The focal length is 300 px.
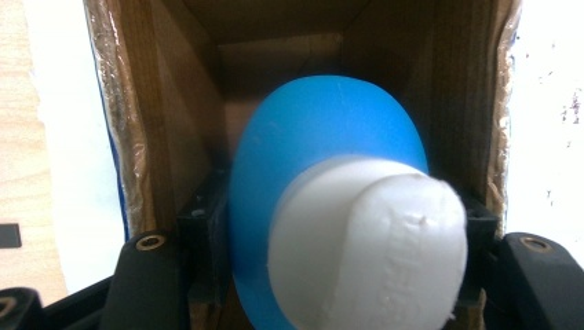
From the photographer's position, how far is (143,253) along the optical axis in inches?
2.53

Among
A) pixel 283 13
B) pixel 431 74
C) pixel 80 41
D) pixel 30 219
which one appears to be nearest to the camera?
pixel 431 74

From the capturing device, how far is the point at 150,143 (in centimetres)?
7.9

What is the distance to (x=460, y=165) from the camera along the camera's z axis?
7.8 cm

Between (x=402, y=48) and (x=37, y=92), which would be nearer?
(x=402, y=48)

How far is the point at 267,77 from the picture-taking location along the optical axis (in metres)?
0.23

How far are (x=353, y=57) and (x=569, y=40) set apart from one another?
0.19m

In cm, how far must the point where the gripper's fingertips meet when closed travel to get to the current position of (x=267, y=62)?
14.4

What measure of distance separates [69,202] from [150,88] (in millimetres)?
217

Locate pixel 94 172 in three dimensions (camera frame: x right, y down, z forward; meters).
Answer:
(-0.157, 0.006, 0.236)

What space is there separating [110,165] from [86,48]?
0.09 metres

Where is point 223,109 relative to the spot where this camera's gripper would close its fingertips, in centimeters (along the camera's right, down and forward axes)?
(-6.0, -4.9, 10.7)

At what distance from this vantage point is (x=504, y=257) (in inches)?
2.62

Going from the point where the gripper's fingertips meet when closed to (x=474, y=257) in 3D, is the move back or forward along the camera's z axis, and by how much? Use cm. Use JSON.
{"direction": "back", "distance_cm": 4.2}

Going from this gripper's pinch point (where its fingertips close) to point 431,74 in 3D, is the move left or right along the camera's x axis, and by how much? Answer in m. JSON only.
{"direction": "right", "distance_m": 0.040}

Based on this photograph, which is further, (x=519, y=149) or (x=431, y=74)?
(x=519, y=149)

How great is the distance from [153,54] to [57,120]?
0.20 metres

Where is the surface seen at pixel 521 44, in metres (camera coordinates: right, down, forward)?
(0.185, -0.098, 0.239)

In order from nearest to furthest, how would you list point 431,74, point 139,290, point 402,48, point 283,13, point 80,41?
point 139,290
point 431,74
point 402,48
point 283,13
point 80,41

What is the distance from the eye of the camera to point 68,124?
229mm

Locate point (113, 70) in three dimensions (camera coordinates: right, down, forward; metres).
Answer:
(-0.040, -0.021, 0.066)

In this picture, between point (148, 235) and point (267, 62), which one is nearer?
point (148, 235)

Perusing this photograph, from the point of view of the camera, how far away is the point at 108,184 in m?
0.24

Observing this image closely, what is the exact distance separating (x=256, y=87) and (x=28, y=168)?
0.20 metres

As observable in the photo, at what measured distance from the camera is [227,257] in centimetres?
8.1

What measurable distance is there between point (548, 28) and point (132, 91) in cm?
31.1

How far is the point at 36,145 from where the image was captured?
0.24m
